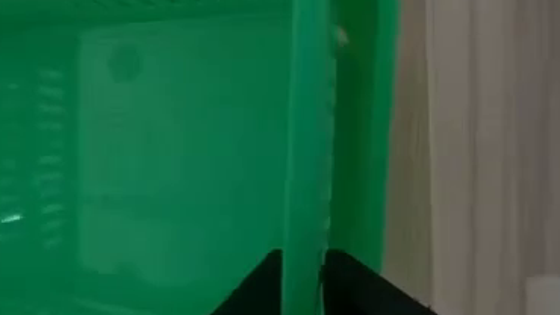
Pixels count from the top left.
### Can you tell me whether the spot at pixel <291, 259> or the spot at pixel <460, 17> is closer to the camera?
the spot at pixel <291, 259>

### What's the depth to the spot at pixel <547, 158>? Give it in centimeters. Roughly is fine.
28 cm

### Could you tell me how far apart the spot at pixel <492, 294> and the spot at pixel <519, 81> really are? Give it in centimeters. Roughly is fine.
13 cm

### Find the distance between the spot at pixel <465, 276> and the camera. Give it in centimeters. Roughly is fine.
30 cm

